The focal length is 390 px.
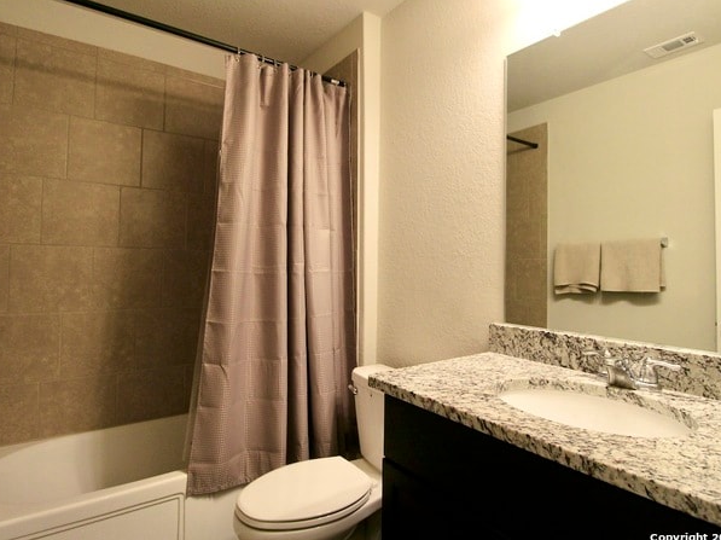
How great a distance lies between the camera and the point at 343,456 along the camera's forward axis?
1808 millimetres

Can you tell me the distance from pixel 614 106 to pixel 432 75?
2.52 ft

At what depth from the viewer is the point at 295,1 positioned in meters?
1.82

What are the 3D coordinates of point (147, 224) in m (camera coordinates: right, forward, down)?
(-1.11, 2.02, -0.24)

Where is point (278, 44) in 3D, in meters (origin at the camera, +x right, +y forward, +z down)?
(-0.46, 2.19, -1.27)

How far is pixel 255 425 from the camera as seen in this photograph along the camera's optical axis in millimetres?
1602

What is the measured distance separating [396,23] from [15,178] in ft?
6.17

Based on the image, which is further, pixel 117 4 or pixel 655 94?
pixel 117 4

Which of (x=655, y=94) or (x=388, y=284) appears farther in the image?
(x=388, y=284)

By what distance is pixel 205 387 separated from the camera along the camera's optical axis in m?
1.49

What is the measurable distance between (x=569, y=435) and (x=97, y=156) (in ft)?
7.29

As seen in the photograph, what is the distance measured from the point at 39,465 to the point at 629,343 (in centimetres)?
232

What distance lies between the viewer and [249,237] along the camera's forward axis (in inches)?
62.6

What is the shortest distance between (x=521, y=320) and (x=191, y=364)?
1.71 meters

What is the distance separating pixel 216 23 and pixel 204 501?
2.20 meters

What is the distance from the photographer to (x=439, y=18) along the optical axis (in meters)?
1.64

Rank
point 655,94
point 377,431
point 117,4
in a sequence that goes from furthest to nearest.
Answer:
point 117,4, point 377,431, point 655,94

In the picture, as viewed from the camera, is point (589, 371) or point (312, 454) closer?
point (589, 371)

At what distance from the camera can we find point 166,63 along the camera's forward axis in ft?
6.84

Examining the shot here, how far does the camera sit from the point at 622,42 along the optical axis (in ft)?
3.68

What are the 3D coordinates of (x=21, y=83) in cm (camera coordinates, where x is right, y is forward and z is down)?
(-153, 174, -84)

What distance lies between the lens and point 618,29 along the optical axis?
1127mm

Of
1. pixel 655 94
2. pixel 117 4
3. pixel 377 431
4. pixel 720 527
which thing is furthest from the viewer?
pixel 117 4
